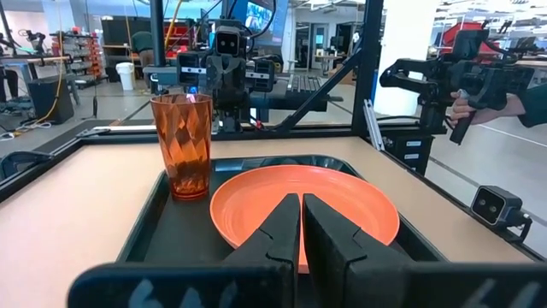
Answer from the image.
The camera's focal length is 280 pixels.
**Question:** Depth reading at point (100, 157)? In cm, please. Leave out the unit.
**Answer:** 57

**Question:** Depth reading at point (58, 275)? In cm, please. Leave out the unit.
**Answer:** 30

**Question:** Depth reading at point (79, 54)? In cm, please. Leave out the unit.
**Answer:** 404

